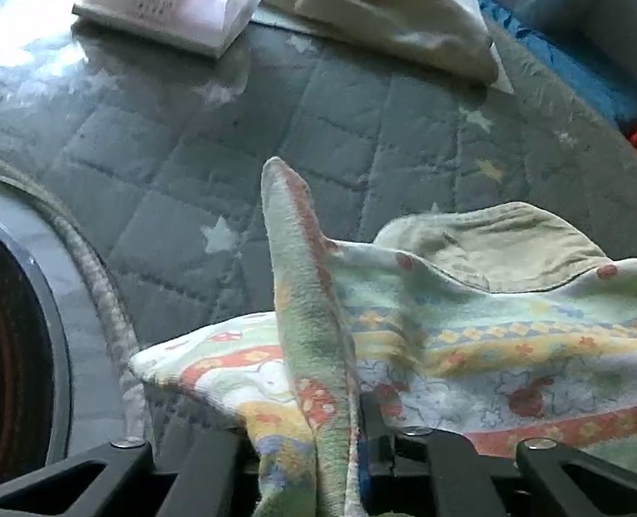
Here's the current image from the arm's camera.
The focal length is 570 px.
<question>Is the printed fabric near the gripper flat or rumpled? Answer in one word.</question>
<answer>Rumpled</answer>
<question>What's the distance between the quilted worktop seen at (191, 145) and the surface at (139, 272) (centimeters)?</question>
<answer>9.4 centimeters</answer>
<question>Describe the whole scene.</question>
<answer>A multicoloured printed cloth is bunched up at the black gripper jaws, above a grey quilted surface decorated with stars. A pale boxy item and a beige item lie at the far side, with something bright blue at the upper right. Part of a dark, rounded object with a grey rim shows at the left edge.</answer>
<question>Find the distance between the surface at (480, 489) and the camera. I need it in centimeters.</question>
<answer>8.0 centimeters</answer>
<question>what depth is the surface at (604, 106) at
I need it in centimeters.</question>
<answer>120.7 centimeters</answer>
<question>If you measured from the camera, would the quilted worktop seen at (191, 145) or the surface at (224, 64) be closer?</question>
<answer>The quilted worktop seen at (191, 145)</answer>
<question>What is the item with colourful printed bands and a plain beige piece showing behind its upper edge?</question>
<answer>It is a soft piece of patterned fabric, possibly a garment or cloth.</answer>
